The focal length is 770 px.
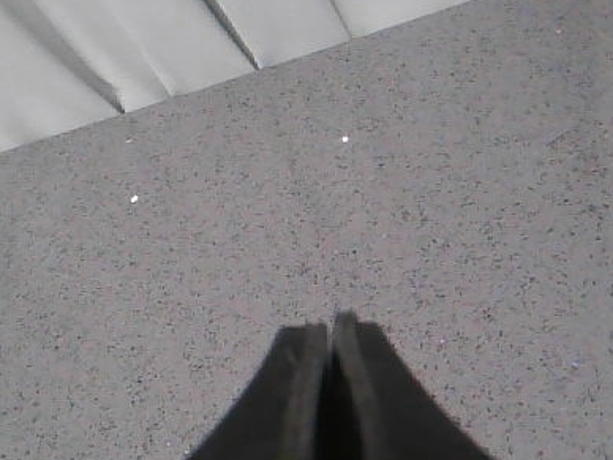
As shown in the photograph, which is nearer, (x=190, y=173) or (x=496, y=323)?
(x=496, y=323)

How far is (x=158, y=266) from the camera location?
0.594 meters

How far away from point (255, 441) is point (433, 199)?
460 millimetres

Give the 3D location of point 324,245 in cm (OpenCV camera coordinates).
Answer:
(1.3, 1.1, 54.5)

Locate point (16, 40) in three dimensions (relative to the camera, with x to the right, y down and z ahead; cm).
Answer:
(-24.5, -16.1, 66.1)

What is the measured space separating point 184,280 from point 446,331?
20.6 centimetres

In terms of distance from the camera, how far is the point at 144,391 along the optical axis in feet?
1.732

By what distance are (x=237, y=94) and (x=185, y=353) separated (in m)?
0.255

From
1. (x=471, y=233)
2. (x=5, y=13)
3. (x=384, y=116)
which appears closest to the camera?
(x=471, y=233)

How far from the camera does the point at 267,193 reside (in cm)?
59.7

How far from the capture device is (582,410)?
41.0 centimetres

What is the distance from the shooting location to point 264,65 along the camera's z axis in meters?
0.691

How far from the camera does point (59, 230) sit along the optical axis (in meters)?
0.662

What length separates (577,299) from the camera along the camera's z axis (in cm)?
44.8

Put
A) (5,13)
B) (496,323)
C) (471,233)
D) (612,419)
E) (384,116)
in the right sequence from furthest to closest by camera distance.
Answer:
(5,13), (384,116), (471,233), (496,323), (612,419)

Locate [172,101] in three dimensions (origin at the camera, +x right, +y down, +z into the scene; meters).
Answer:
(-0.123, -0.118, 0.715)

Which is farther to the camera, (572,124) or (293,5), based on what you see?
(293,5)

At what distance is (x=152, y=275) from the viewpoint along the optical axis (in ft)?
1.938

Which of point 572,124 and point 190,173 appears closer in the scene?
point 572,124

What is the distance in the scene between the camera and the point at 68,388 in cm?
55.5

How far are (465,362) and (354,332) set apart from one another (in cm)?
35.2

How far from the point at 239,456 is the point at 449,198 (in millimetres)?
461

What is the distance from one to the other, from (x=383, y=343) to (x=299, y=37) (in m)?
0.585
